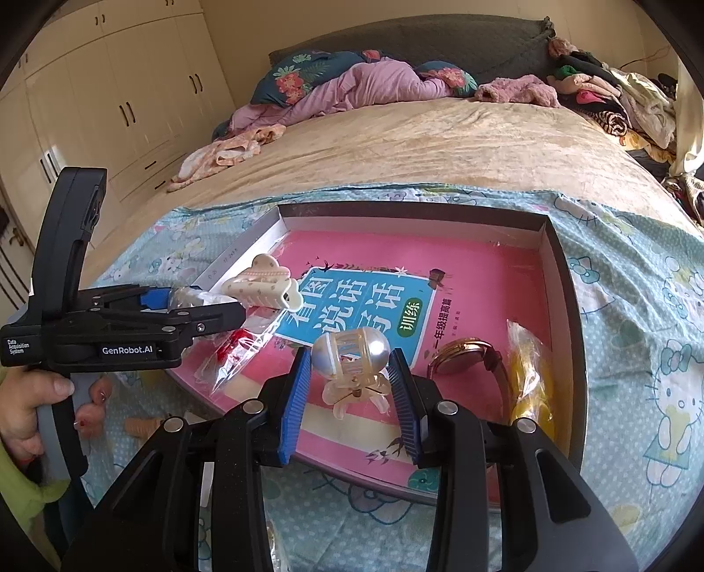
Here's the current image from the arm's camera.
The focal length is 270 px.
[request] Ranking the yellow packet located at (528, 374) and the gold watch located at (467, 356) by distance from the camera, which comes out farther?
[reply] The gold watch
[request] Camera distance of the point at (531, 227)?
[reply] 7.8 inches
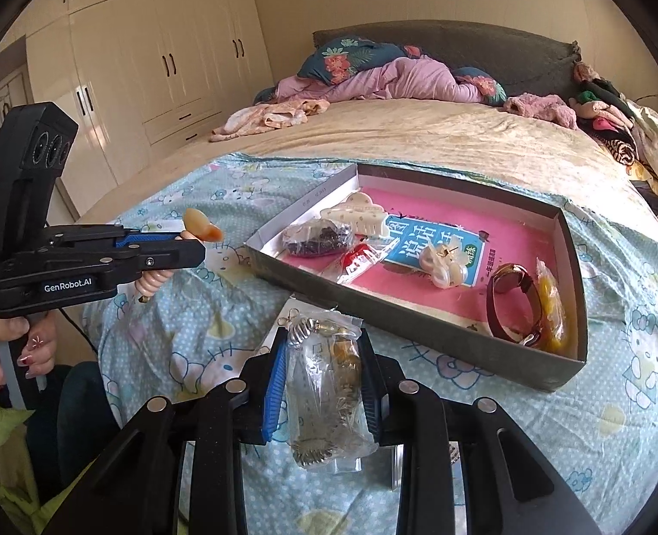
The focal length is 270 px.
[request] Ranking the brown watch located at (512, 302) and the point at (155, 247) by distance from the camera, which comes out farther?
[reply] The brown watch located at (512, 302)
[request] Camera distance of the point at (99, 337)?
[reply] 9.1 inches
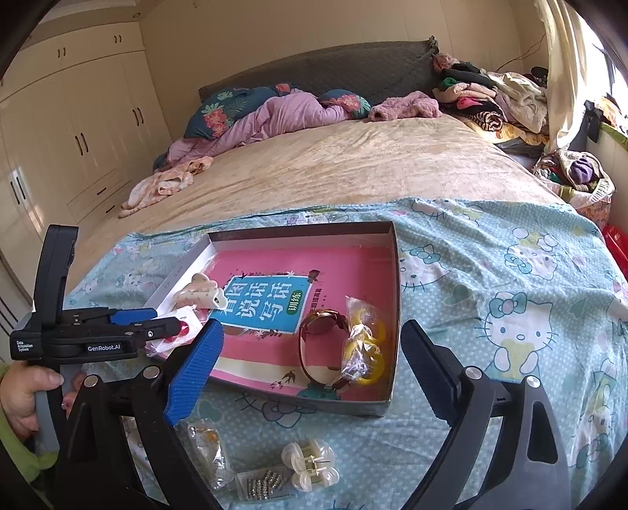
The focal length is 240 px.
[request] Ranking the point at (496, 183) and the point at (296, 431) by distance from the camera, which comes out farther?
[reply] The point at (496, 183)
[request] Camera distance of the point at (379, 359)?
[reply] 6.7 inches
